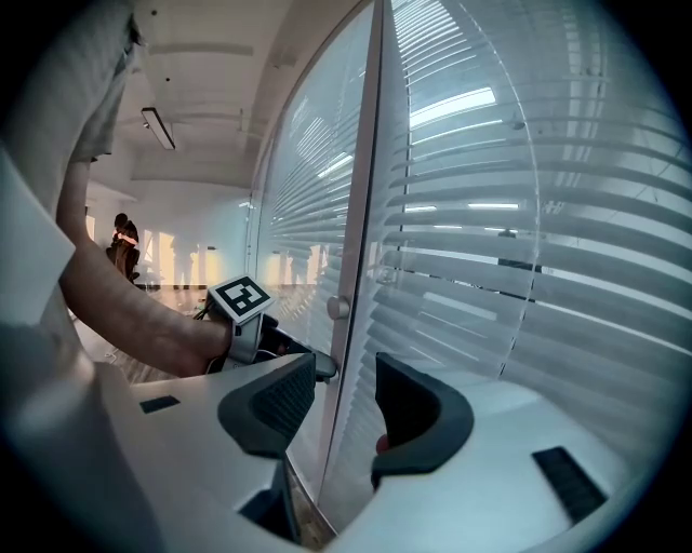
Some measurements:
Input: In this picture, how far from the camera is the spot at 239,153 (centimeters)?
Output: Around 305.7 cm.
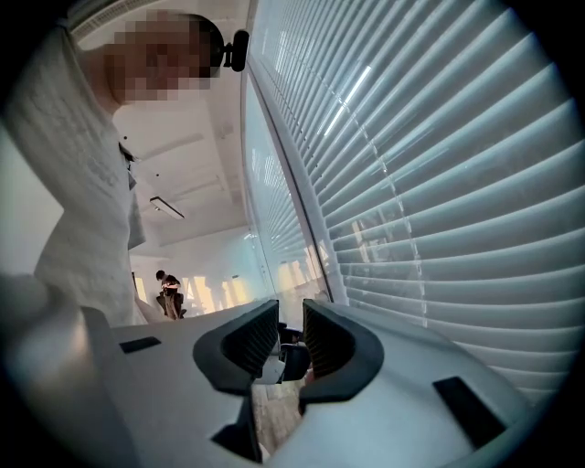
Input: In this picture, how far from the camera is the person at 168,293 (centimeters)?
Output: Around 238.7 cm.
